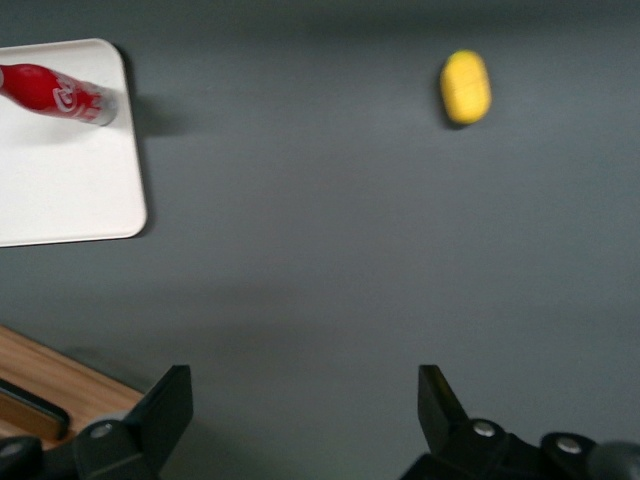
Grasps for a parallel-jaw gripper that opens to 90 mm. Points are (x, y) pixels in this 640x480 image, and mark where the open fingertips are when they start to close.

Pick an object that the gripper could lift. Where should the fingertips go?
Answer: [[433, 98], [488, 82]]

